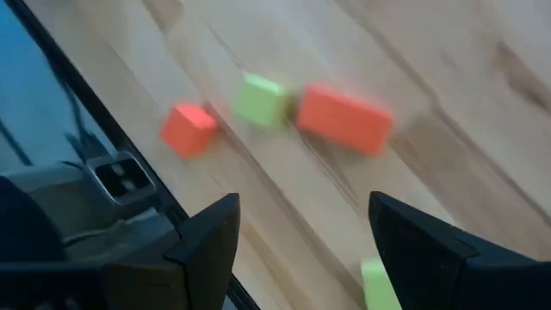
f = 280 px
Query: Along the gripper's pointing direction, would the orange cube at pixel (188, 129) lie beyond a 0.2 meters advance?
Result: No
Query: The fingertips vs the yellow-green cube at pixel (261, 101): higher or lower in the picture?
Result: Lower
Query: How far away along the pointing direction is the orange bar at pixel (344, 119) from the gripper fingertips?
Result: 9.0 centimeters
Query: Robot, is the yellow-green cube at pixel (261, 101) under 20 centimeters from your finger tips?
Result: Yes
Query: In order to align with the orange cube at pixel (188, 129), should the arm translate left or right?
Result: Left
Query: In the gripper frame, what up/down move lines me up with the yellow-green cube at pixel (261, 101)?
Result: Up by 2.3 centimeters
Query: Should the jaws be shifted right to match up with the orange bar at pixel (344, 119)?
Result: Yes
